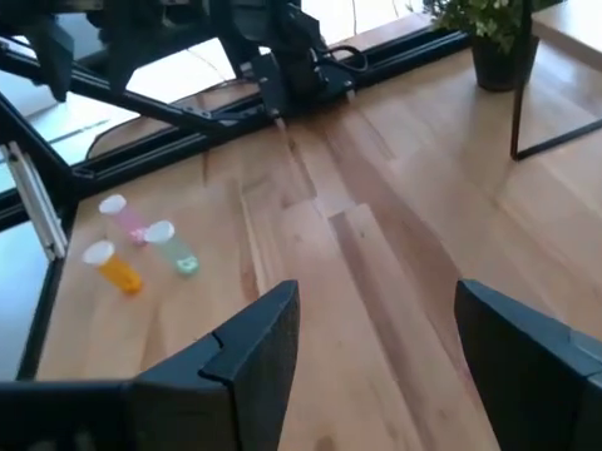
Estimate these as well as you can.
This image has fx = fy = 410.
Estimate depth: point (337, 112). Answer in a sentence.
The estimated depth of point (337, 112) from the camera is 569 mm.

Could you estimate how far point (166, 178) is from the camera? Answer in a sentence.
The estimated depth of point (166, 178) from the camera is 588 mm.

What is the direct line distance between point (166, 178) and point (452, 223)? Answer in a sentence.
The segment joining point (166, 178) and point (452, 223) has a length of 396 mm.

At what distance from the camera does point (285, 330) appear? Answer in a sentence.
The camera's distance to point (285, 330) comes out to 88 mm.

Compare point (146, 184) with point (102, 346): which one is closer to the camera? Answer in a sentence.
Depth-wise, of point (146, 184) and point (102, 346), the nearer is point (102, 346).

